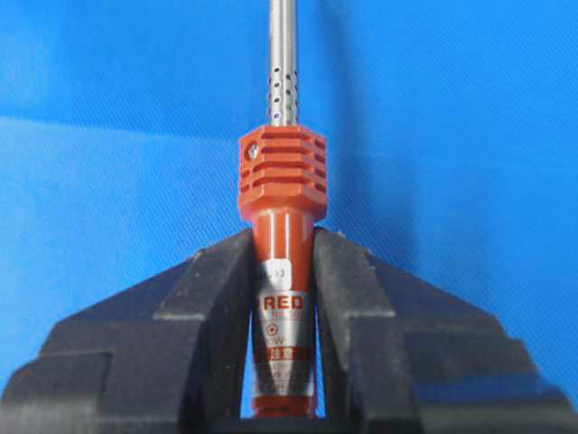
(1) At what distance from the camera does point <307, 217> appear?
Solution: 6.0 inches
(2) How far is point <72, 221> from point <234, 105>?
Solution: 2.8 inches
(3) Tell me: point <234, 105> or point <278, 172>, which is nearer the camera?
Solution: point <278, 172>
